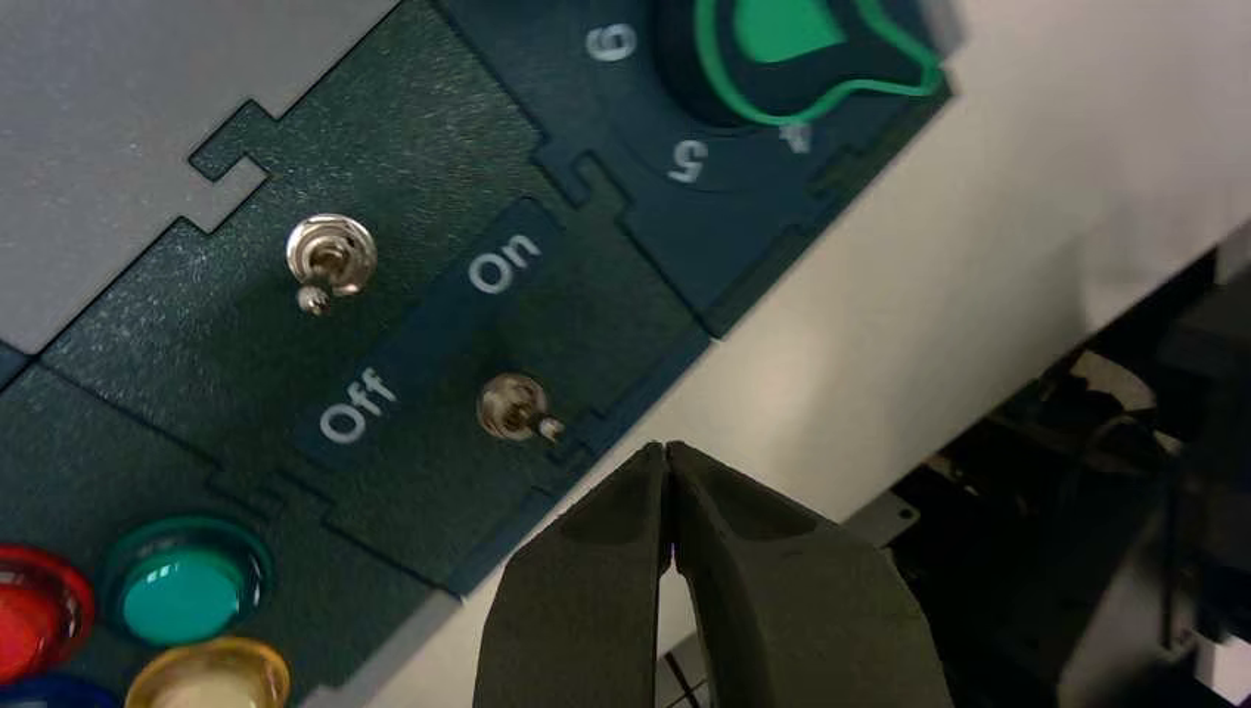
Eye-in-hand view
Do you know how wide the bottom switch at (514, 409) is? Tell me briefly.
roughly 17 millimetres
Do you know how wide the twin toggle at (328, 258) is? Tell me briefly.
roughly 17 millimetres
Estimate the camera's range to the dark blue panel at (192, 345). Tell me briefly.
Approximately 127 millimetres.
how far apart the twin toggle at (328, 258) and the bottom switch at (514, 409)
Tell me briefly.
~54 millimetres
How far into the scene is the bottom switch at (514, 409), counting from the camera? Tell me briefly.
Maybe 157 millimetres.
